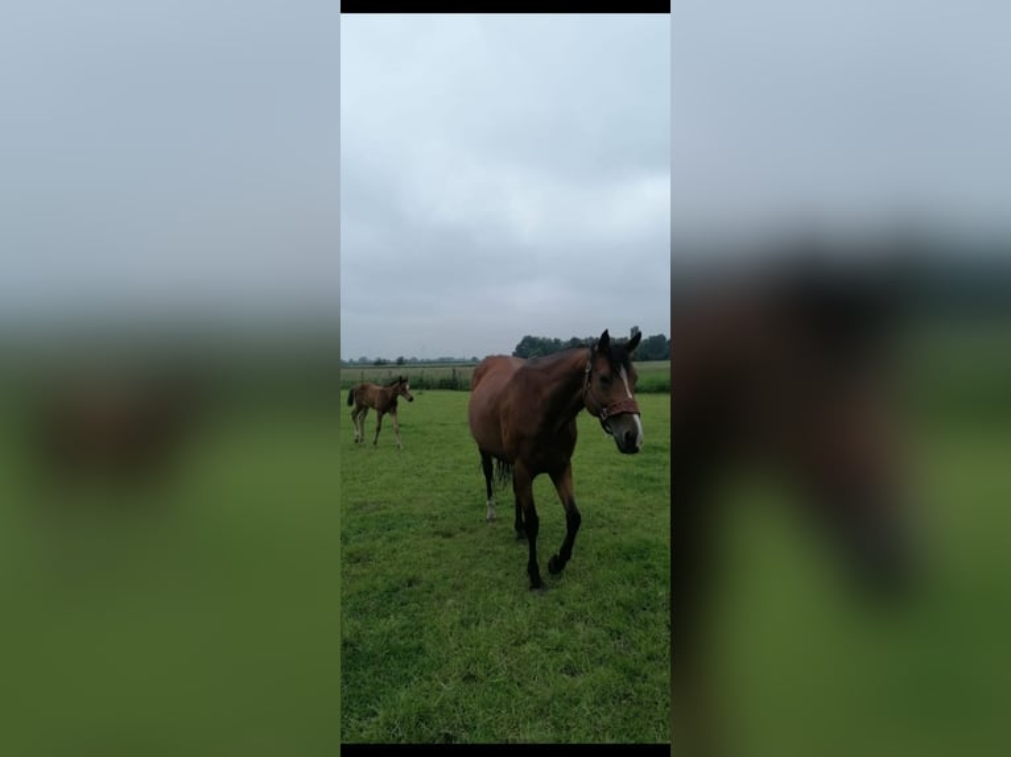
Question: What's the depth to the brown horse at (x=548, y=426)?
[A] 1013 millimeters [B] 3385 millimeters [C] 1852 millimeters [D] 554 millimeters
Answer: [B] 3385 millimeters

